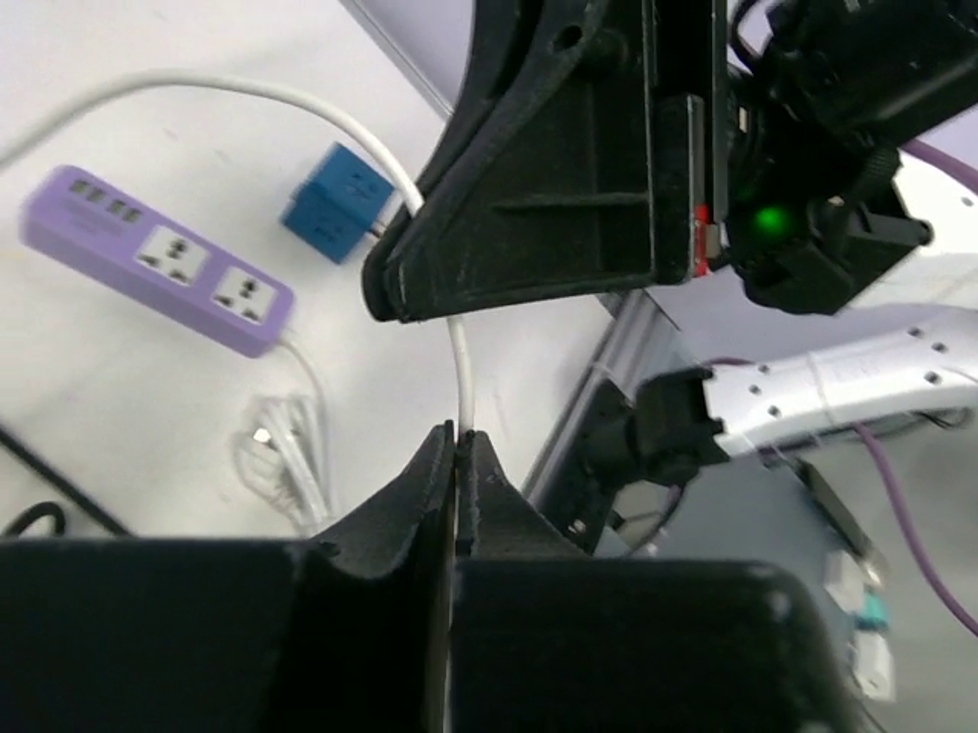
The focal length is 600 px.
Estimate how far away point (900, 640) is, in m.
1.11
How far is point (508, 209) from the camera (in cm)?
14.2
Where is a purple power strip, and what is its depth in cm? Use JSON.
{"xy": [161, 264], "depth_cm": 37.4}
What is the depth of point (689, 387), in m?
0.49
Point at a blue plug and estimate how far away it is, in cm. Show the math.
Location: (340, 199)
Edges: (307, 180), (370, 230)
Size in the image = √((370 − 307)² + (230 − 180)²) = 80 px
True size ≈ 5.8 cm
Distance = focal length × true size / size in the image = 600 × 5.8 / 80 = 43.5 cm
